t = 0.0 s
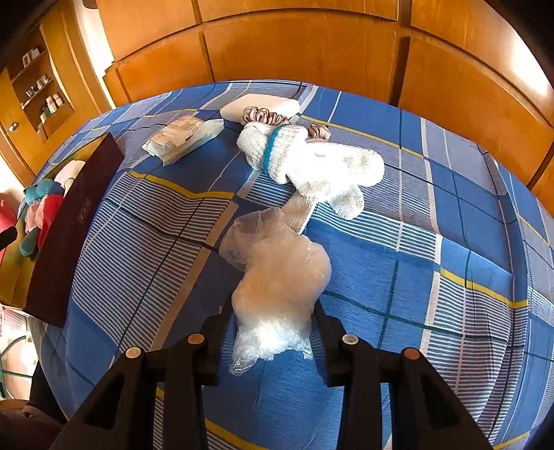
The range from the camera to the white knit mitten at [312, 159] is 14.1 cm.
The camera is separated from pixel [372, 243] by 14.6 cm.
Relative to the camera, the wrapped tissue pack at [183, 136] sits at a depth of 19.9 cm.
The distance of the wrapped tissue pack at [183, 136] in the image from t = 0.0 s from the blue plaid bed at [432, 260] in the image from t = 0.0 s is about 26.7 cm.
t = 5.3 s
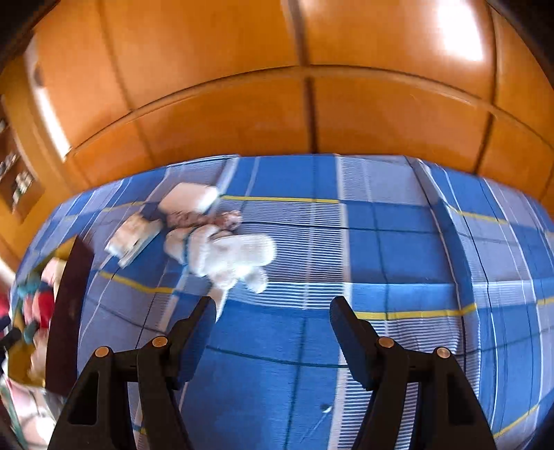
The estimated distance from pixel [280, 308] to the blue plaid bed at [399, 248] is 14.5 cm.
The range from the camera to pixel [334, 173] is 29.6 cm.
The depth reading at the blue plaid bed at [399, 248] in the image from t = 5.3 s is 20.7 cm.
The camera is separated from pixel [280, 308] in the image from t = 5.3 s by 18.7 cm.
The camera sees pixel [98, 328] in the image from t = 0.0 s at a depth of 12.3 cm.
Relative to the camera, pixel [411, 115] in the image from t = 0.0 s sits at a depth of 22.3 cm.
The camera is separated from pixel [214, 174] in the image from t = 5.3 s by 35.2 cm.
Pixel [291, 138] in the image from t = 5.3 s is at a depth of 36.4 cm.
